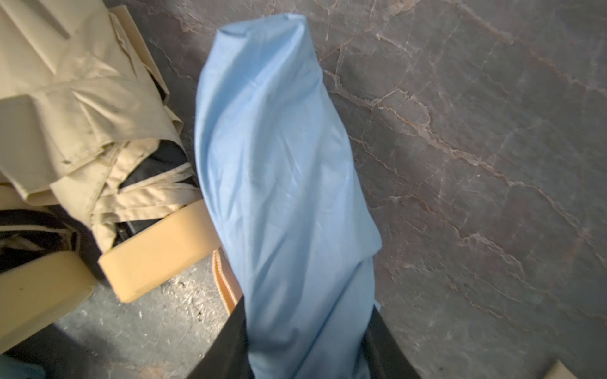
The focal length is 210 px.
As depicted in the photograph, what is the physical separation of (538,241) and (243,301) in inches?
6.87

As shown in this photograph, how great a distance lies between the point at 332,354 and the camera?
65 mm

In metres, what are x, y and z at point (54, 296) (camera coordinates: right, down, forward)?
(-0.118, 0.051, 0.102)

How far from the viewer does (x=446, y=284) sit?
0.424 feet

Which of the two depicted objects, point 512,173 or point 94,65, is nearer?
point 94,65

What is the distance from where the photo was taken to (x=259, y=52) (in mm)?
66

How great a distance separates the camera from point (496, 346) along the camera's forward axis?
0.128 metres

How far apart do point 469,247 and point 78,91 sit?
21.4cm

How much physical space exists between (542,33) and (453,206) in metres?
0.115

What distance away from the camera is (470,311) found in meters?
0.129

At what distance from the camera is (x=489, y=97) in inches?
5.15

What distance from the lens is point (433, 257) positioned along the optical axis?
0.130 m

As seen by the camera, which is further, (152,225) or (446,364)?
(446,364)

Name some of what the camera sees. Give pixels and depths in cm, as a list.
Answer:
- blue fabric (282, 163): 6.4 cm

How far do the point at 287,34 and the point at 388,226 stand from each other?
11.1cm

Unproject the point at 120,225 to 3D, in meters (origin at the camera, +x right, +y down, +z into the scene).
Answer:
(-0.085, 0.018, 0.100)

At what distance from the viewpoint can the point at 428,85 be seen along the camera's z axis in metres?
0.131

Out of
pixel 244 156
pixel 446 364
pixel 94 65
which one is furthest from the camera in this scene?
pixel 446 364
